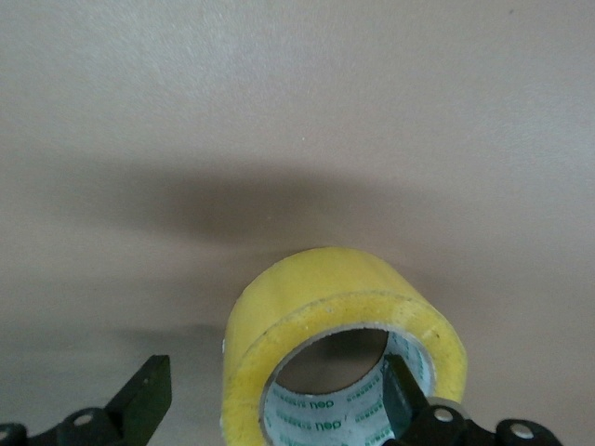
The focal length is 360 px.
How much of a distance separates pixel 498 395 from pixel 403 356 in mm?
94

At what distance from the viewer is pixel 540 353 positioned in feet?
0.724

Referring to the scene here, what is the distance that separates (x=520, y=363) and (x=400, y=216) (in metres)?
0.134

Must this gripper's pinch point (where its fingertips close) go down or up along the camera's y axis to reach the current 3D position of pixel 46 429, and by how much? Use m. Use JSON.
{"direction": "down", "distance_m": 0.035}

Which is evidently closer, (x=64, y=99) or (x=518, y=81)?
(x=64, y=99)

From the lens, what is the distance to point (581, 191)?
191 mm

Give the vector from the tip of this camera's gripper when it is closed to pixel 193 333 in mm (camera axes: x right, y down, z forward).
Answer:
(-40, -12, 6)

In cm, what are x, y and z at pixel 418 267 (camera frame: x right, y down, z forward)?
(6.0, 2.0, 18.2)

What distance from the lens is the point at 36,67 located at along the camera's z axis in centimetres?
12.7

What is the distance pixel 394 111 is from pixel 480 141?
0.047m

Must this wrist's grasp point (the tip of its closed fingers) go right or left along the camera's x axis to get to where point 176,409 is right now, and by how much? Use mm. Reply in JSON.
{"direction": "left", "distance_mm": 54}

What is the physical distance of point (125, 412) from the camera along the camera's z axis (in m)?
0.114

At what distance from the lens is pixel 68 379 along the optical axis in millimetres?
163

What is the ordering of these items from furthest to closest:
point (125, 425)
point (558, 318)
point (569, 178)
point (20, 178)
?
1. point (558, 318)
2. point (569, 178)
3. point (20, 178)
4. point (125, 425)

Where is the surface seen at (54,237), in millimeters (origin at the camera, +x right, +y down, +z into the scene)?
(-99, 4, 144)

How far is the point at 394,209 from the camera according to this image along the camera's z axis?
0.170m

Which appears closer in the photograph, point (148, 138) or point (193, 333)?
point (148, 138)

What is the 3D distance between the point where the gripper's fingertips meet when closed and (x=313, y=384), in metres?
0.048

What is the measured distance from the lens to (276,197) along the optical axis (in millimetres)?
159

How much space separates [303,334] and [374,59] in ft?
0.377

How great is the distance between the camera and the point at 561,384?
0.760 ft

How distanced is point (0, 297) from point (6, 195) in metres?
0.044

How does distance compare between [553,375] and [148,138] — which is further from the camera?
[553,375]

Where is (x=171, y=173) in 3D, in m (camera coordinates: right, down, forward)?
(-0.052, -0.022, 0.146)

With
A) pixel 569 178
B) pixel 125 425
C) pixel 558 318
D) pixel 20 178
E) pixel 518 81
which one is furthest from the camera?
pixel 558 318

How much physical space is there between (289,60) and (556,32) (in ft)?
0.406

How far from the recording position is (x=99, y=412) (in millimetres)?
107
